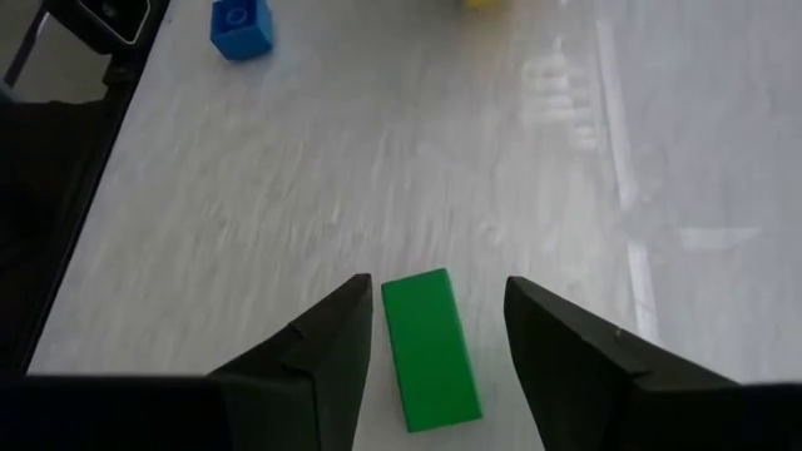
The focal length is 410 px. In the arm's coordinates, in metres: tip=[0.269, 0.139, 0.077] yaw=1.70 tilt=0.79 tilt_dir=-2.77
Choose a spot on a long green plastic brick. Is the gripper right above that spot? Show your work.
Long green plastic brick: at (430, 348)
Going straight down, the gripper lands at: (463, 329)
Offset right in the picture ≈ -0.014 m
Offset up in the picture ≈ -0.007 m
Picture right, in the arm's axes = (cos(yaw), sin(yaw)) = (cos(1.70), sin(1.70)) = (-0.129, 0.992)
Picture up, in the arm's axes = (-sin(yaw), cos(yaw)) = (-0.992, -0.129)
Move = offset right × picture right + offset up × picture up = -0.014 × (-0.129, 0.992) + (-0.007) × (-0.992, -0.129) = (0.009, -0.013) m
Goal = tip + move = (0.269, 0.139) + (0.009, -0.013) = (0.278, 0.126) m
Length of the move = √(0.009² + (-0.013)²) = 0.016 m
Lined up (within 0.02 m)? 0.016 < 0.02, so yes
